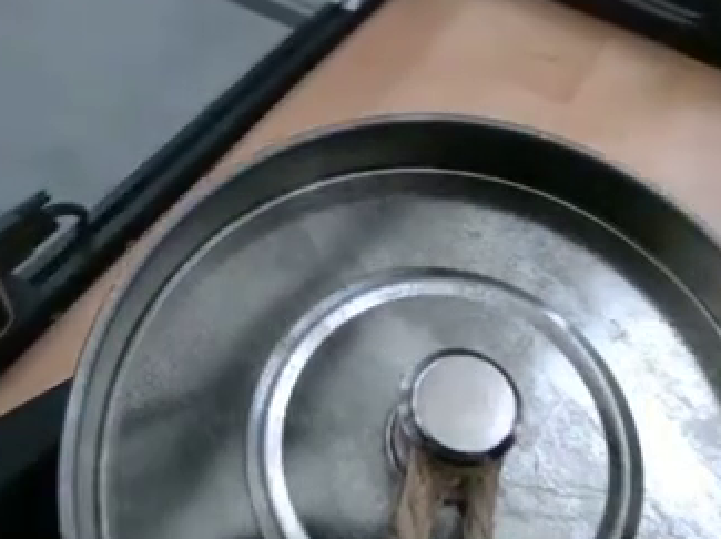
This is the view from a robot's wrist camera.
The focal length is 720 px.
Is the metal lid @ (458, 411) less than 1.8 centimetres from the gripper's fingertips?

no

